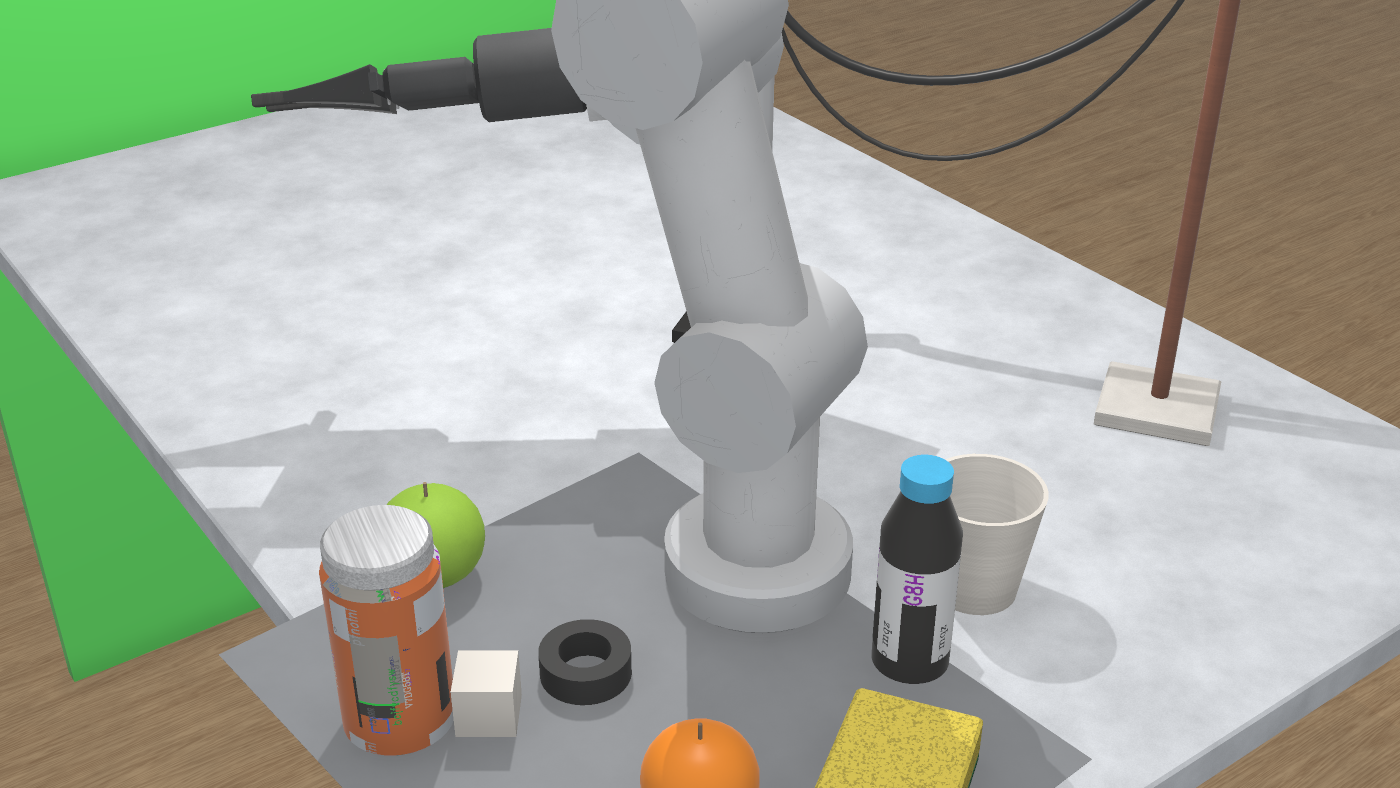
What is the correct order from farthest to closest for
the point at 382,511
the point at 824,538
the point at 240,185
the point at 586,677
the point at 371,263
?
the point at 240,185 → the point at 371,263 → the point at 824,538 → the point at 586,677 → the point at 382,511

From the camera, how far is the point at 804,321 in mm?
965

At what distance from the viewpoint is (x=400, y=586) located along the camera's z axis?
0.88 meters

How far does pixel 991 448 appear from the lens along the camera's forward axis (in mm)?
1209

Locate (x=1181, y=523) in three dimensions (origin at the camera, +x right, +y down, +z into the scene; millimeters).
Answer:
(331, 89, 1133)

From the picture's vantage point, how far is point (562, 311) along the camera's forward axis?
137.9 cm

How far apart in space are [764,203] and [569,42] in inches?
5.52

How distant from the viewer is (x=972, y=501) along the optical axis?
107.4cm

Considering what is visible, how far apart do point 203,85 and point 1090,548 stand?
1.04 metres

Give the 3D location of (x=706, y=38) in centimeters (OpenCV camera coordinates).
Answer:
(0.3, -18.4, 85.6)

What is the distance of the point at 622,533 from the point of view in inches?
44.19

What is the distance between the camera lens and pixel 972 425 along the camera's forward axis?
1235 millimetres

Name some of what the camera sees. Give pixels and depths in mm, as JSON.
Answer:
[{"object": "cube", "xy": [486, 693], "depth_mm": 940}, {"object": "bottle", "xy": [917, 575], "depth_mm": 952}]

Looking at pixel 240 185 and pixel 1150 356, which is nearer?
pixel 1150 356

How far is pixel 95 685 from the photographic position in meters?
1.90

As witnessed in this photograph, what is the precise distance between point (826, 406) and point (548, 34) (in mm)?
314

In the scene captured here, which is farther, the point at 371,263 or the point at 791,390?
the point at 371,263

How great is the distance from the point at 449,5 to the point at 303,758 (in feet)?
2.75
